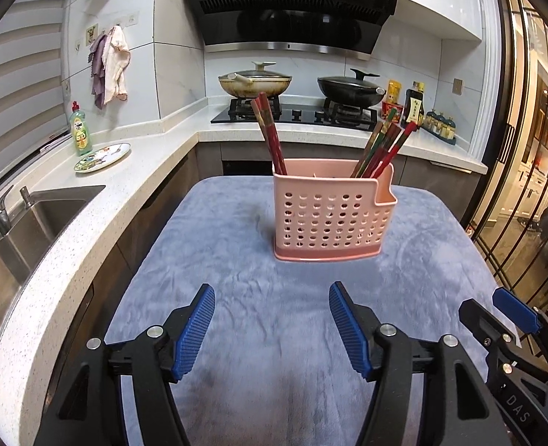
point (283, 212) distance to camera ... 12.3 inches
closest between point (184, 207) and point (321, 356) ... point (321, 356)
nearer the camera, point (217, 227) or point (408, 202) ... point (217, 227)
point (157, 60) observed depth ... 22.5 inches
point (445, 223) camera depth ... 17.4 inches
